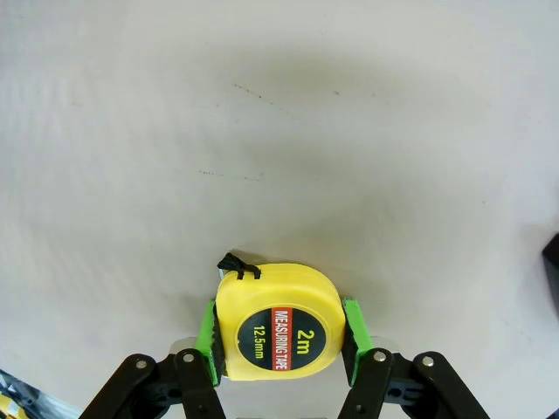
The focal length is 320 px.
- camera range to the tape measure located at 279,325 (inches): 4.6
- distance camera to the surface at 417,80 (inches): 4.4
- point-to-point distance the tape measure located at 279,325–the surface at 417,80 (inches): 4.4
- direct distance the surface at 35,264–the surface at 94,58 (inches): 4.9
